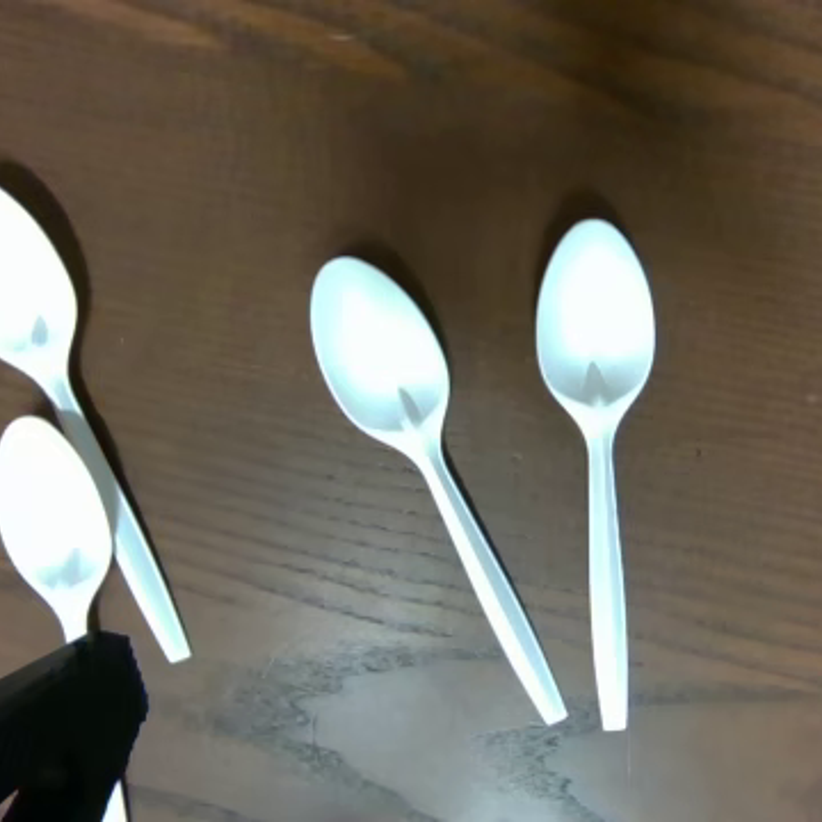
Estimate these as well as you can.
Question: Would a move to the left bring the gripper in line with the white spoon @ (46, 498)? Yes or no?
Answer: yes

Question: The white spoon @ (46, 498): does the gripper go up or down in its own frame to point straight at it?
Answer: down

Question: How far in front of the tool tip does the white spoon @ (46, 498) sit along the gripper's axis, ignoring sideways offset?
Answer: approx. 12.9 cm

